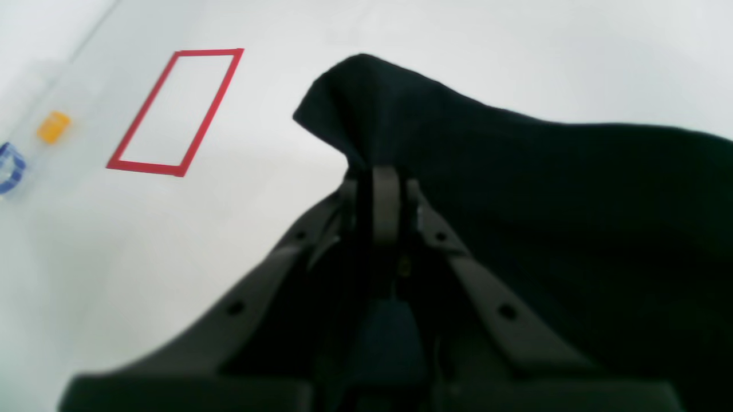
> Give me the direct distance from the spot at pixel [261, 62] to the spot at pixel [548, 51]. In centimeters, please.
29.8 cm
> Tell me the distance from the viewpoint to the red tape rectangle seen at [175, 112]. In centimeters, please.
The depth is 34.4 cm.
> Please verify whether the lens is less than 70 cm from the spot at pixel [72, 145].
yes
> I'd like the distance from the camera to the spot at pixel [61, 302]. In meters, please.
About 0.259 m from the camera.
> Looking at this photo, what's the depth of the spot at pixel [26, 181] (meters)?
Its depth is about 0.341 m.
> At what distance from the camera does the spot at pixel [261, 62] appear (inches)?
Somewhere near 14.1 in.
